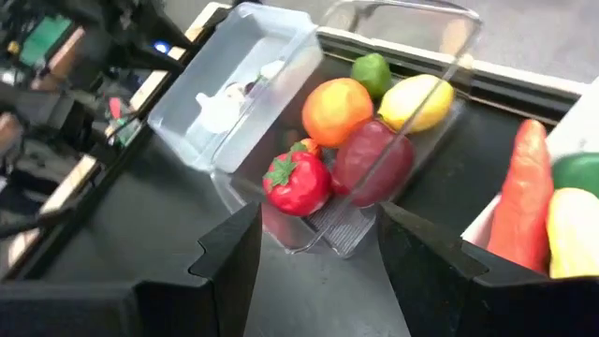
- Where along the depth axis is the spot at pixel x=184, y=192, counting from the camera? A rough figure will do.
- The depth is 479 millimetres.
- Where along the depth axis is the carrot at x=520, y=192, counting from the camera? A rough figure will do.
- The depth is 167 millimetres.
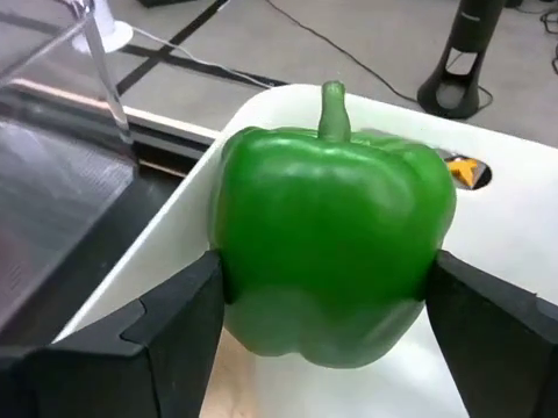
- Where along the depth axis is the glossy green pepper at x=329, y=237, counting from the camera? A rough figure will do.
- The depth is 94 millimetres.
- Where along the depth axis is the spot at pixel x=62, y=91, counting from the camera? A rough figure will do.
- The depth is 169 millimetres.
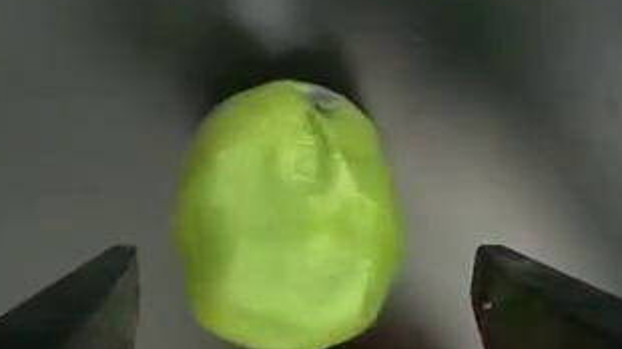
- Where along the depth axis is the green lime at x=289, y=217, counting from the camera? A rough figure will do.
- The depth is 109 millimetres.
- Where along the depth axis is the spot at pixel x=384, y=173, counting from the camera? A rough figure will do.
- The depth is 119 millimetres.
